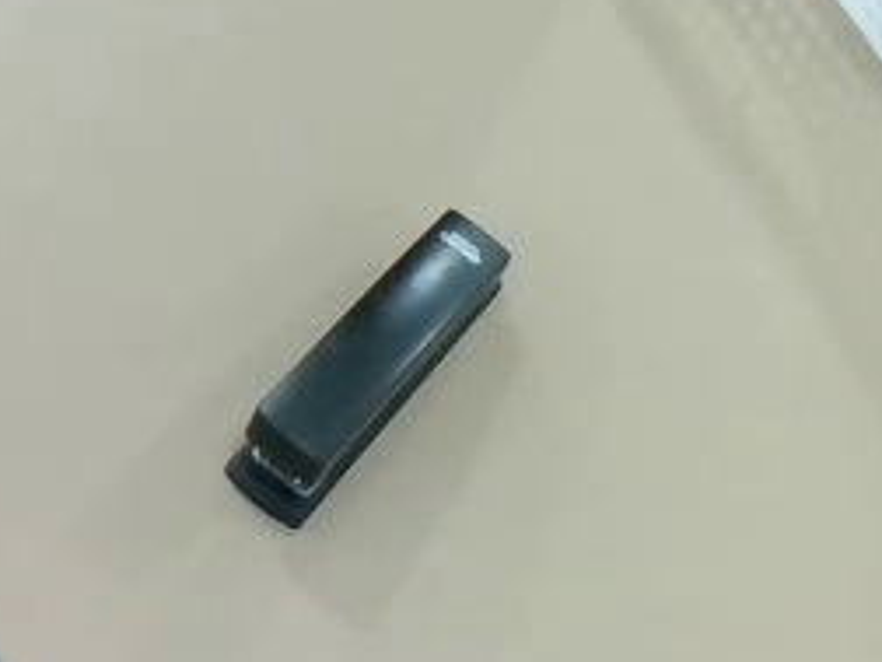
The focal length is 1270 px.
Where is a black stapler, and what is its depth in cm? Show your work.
Position in the image: (369, 369)
Edge pixels: (252, 498), (480, 228)
Size in pixels = sqrt((480 - 252)^2 + (498 - 228)^2) = 353 px
Real size ≈ 11.9 cm
Depth = focal length * real size / size in pixels = 1270 * 11.9 / 353 = 42.8 cm
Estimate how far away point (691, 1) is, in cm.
53.6
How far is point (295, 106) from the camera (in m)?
0.48
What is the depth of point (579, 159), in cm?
49.7
